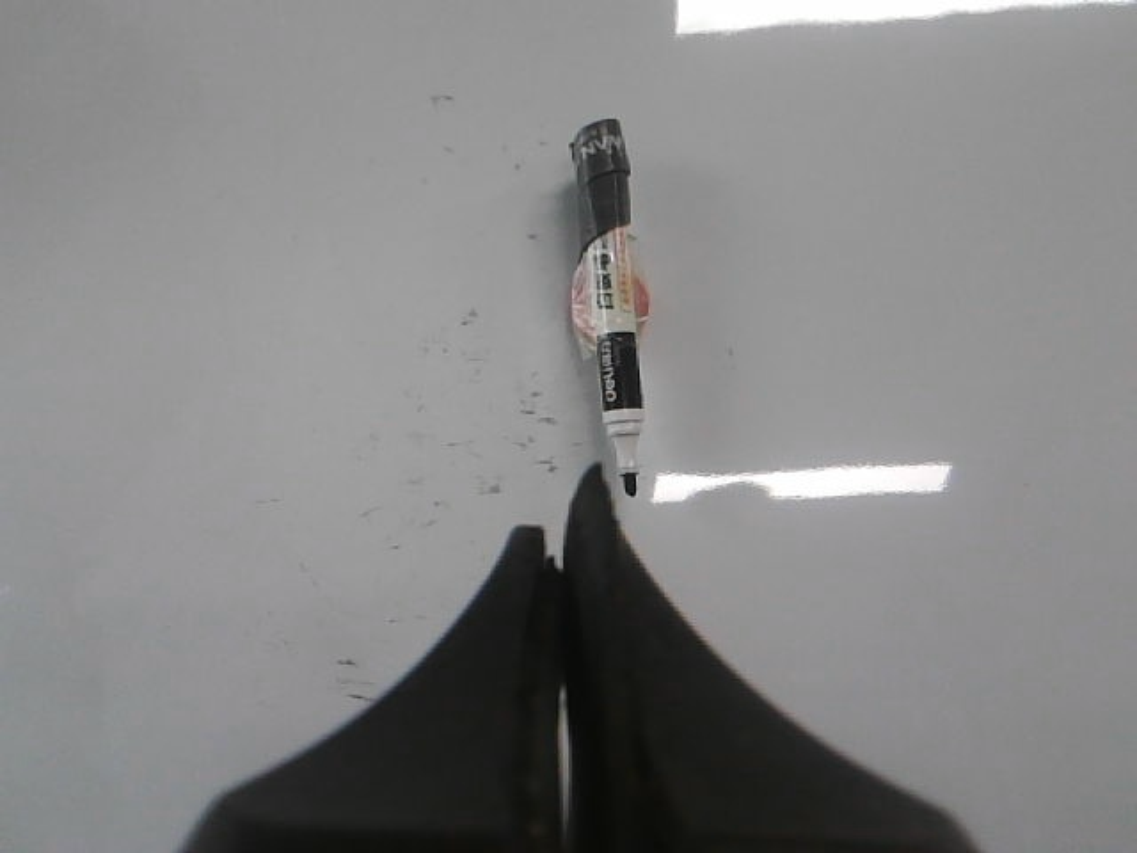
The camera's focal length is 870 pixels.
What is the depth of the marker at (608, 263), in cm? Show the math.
Real size ≈ 13.5 cm
Endpoints: (597, 122), (626, 490)
Size in the image = sqrt((626 - 597)^2 + (490 - 122)^2) = 369 px
Distance = focal length * real size / size in the image = 870 * 13.5 / 369 = 31.8 cm
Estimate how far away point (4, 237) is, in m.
0.356
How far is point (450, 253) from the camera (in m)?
0.346
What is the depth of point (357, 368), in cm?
33.9
